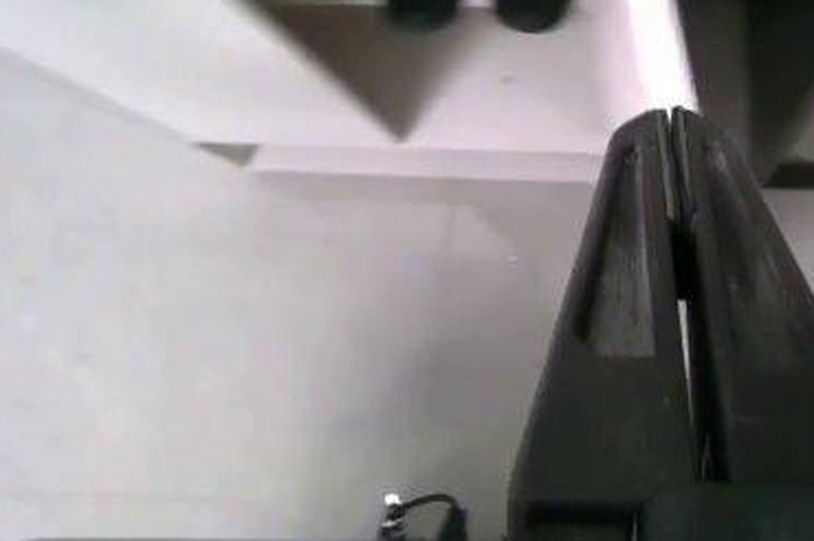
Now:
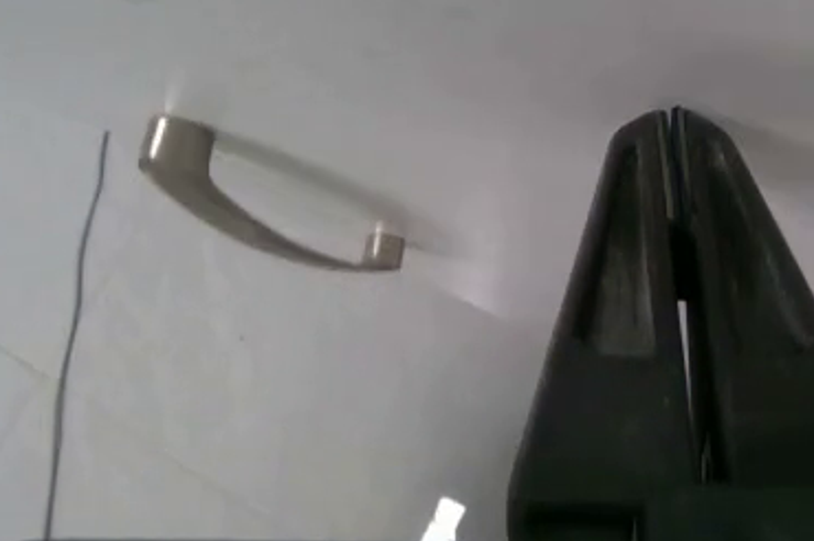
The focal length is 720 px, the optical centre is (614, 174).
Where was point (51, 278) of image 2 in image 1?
out of view
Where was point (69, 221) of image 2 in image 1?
out of view
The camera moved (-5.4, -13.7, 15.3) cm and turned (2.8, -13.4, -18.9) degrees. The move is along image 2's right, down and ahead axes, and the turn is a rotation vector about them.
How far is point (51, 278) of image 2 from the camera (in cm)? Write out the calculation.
Match in image 1: out of view, so can't triangulate
Depth by eye: about 103.0 cm
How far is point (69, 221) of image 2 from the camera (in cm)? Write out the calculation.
Match in image 1: out of view, so can't triangulate
Depth by eye: about 105.3 cm
